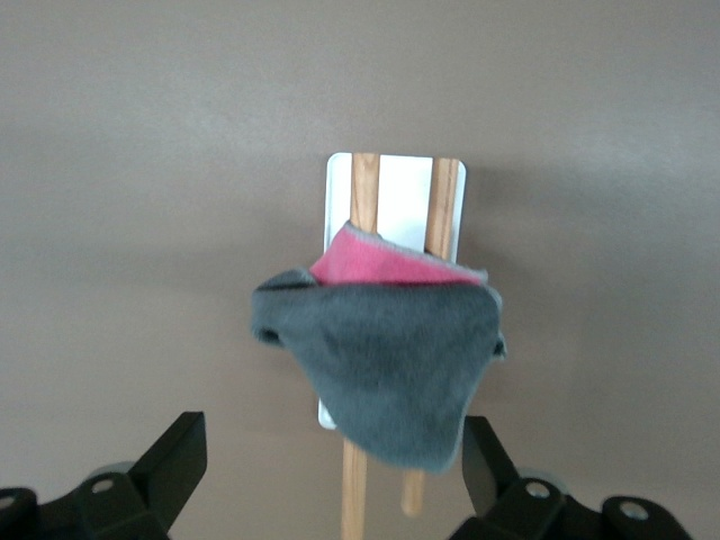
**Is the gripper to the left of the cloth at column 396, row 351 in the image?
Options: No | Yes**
Yes

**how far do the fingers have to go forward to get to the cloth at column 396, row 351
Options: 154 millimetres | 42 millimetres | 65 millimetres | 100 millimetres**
65 millimetres

